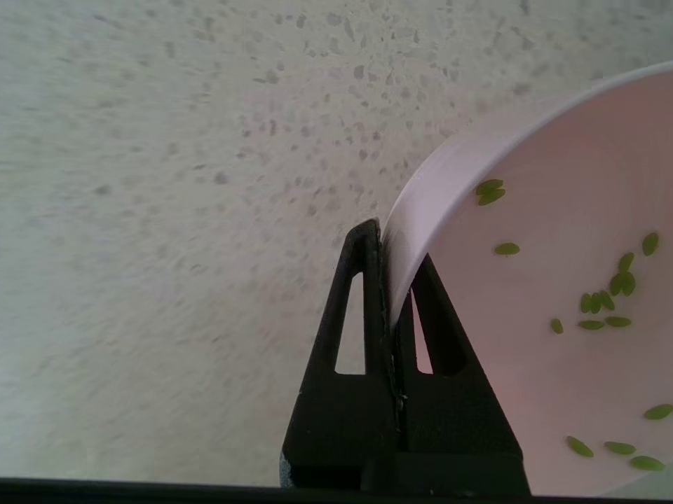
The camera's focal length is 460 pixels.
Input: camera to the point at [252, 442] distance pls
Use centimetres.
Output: 20.8cm or so.
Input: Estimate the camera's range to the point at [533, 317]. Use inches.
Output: It's roughly 7.1in from the lens.
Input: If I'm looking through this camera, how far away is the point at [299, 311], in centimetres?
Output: Depth: 17.8cm.
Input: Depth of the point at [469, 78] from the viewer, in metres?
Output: Looks like 0.144m.
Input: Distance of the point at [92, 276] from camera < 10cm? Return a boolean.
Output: false
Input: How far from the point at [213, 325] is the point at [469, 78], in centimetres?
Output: Around 13.0cm.
